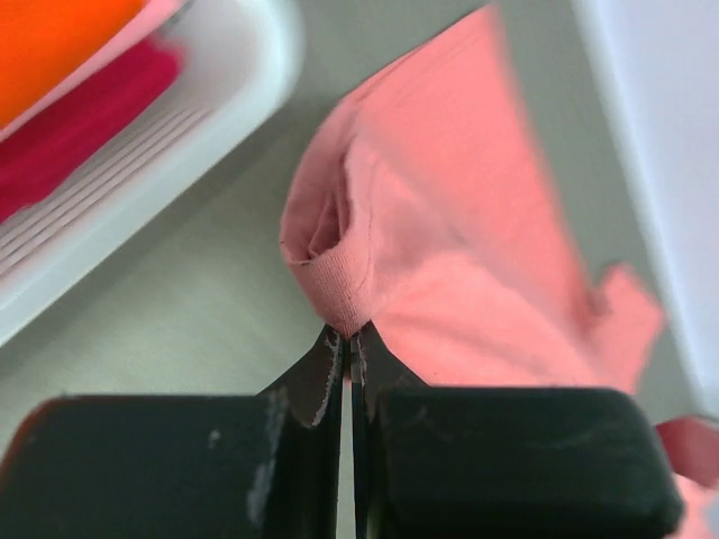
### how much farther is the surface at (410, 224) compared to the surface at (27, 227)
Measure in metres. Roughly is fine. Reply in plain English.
The depth gap between the surface at (27, 227) and the farther surface at (410, 224) is 0.17 m.

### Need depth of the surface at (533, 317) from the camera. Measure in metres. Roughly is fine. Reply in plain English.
Seen from the camera, the surface at (533, 317) lies at a depth of 0.45 m.

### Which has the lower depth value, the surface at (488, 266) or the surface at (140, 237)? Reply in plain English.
Between the surface at (140, 237) and the surface at (488, 266), the nearer to the camera turns out to be the surface at (140, 237).

